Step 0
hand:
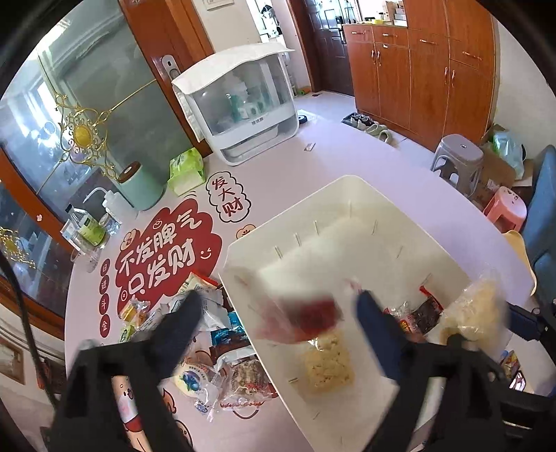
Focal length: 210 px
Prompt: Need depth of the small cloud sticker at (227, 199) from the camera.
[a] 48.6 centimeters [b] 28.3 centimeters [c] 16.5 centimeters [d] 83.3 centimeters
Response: a

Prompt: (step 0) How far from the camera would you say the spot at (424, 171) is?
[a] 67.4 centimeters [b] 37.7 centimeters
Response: b

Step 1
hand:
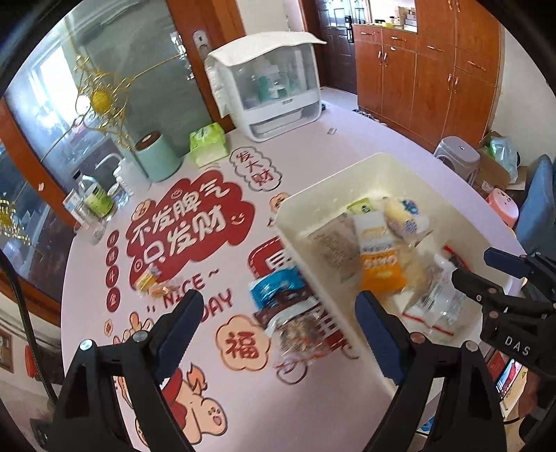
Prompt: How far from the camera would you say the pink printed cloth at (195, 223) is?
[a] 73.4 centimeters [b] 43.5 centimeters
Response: b

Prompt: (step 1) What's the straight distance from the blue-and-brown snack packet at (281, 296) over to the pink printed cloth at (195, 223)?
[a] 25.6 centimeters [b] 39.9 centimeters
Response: a

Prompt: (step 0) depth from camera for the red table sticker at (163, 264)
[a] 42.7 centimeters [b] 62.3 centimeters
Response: a

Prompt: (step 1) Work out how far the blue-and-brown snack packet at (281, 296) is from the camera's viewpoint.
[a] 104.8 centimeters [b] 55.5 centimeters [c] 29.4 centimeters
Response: c

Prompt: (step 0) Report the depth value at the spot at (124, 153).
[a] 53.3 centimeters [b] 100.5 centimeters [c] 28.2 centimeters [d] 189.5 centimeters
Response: a

